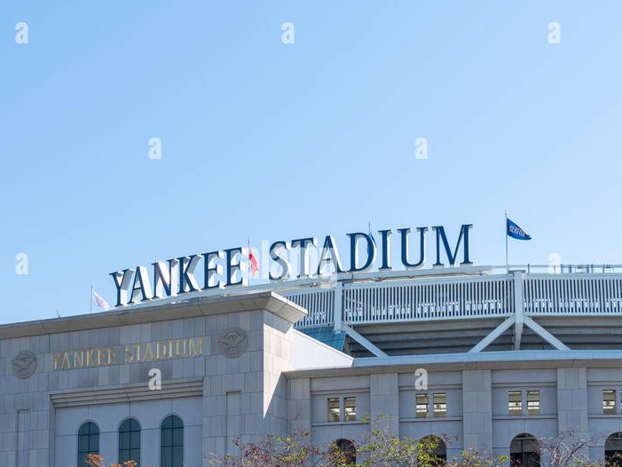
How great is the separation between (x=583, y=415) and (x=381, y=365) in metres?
10.2

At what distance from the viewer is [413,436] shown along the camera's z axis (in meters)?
62.8

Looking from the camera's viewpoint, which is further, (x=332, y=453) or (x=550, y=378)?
(x=550, y=378)

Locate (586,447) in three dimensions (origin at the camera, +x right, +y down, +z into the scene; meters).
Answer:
(12.93, 10.00, 59.29)

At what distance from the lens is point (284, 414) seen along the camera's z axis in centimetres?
6298

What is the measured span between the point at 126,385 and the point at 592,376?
76.0 ft

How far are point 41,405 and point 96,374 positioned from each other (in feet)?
12.0

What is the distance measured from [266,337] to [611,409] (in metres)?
17.5

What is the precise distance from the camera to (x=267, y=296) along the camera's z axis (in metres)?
60.2

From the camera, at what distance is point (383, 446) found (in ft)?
160

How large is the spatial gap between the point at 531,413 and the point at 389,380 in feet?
23.8

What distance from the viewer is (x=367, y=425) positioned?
6280cm

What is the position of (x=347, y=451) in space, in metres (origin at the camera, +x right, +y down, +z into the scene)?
(1.75, 10.46, 60.57)

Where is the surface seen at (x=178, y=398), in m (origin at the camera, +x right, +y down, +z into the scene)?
(-6.50, 8.09, 62.04)

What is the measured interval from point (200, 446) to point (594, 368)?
1985 cm

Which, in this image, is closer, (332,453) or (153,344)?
(332,453)

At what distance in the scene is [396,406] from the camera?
63.0 m

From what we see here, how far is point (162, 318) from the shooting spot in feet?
205

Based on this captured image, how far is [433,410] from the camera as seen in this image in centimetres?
6327

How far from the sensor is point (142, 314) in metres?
62.8
